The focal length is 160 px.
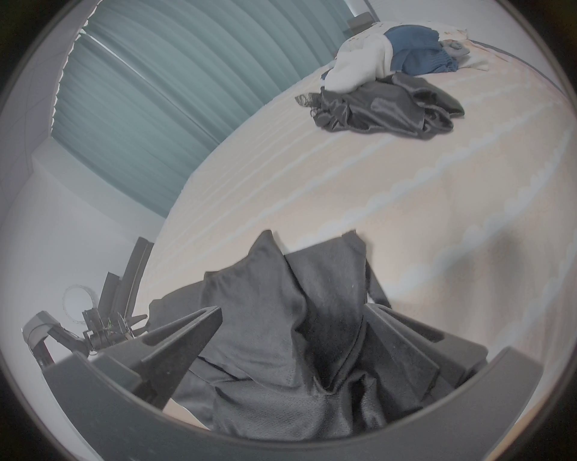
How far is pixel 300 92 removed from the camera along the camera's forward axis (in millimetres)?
534

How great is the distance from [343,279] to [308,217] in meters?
0.085

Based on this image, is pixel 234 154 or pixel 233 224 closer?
pixel 233 224

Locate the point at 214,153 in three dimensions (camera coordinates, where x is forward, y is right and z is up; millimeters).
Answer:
(1022, -552, 579)

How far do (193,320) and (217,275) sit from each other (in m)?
0.160

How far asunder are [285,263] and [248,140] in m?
0.585

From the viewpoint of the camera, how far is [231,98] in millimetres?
1067

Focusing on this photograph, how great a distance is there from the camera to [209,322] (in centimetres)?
7.5

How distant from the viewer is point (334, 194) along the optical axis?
0.174 metres

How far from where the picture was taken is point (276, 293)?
0.483ft

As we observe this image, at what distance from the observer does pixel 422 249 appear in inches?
3.80

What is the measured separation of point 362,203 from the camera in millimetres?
147

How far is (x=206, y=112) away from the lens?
3.676 feet

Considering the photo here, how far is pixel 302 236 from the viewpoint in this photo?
174 millimetres

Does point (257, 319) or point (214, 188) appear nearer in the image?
point (257, 319)

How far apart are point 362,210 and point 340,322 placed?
0.338 ft

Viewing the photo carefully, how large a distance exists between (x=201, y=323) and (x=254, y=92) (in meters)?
1.611

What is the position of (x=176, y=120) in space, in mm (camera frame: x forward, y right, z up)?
(1108, -1080, 1068)

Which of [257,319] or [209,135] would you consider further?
[209,135]

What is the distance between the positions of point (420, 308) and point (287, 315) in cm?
10.8

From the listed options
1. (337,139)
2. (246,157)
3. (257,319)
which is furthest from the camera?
(246,157)

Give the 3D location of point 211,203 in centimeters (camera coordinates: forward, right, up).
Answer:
(42.7, -22.7, 8.1)

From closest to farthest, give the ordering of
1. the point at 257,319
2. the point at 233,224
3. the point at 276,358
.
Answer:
the point at 276,358 → the point at 257,319 → the point at 233,224
